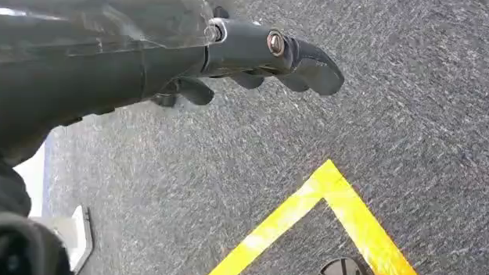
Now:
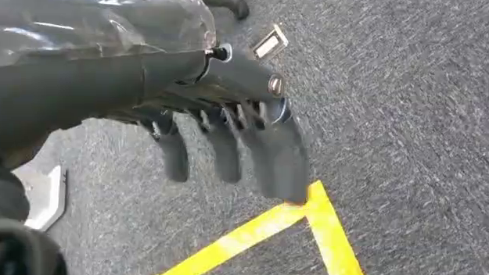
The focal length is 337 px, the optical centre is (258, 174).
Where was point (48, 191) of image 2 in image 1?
[74, 232]
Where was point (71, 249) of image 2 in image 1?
out of view
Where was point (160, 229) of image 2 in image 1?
[186, 243]
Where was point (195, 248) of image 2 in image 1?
[223, 253]
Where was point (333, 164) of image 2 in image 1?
[339, 140]
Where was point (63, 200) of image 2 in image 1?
[90, 237]
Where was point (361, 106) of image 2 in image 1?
[355, 78]
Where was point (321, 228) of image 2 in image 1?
[340, 205]
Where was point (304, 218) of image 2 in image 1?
[322, 199]
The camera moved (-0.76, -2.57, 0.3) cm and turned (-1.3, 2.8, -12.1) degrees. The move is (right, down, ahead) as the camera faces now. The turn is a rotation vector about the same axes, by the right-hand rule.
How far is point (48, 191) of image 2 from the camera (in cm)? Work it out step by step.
Match in image 1: (74, 232)
Lens distortion: small
Corrected for the turn = (74, 232) rotated by (1.3, -2.8, 12.1) degrees = (45, 183)
Parallax in y = 183 − 191 = -8 px, too small to triangulate
Estimated depth ≈ 113.2 cm
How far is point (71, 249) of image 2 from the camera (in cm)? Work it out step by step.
Match in image 1: out of view, so can't triangulate
Estimated depth ≈ 97.7 cm
